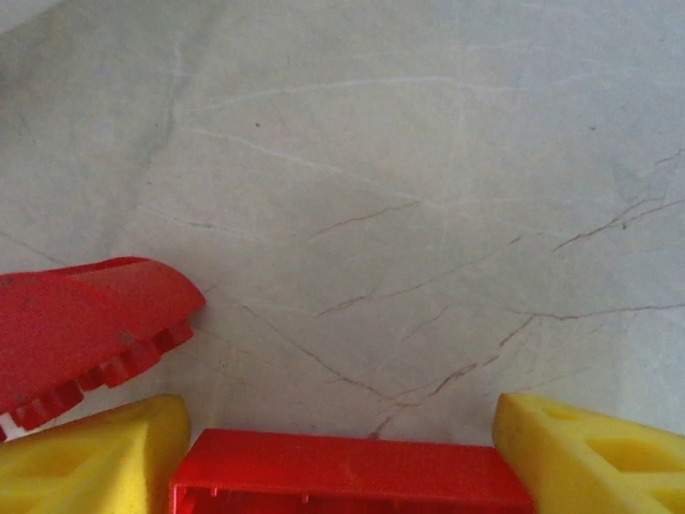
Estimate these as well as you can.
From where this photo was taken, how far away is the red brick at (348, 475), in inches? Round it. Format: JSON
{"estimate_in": 3}

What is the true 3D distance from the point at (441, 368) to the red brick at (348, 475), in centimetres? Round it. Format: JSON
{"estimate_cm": 3}

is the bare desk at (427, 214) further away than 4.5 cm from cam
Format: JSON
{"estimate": true}

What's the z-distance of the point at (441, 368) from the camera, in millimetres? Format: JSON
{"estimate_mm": 94}

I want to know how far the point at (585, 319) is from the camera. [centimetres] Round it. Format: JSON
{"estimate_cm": 9}

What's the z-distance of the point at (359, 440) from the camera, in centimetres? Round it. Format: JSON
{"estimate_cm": 9}

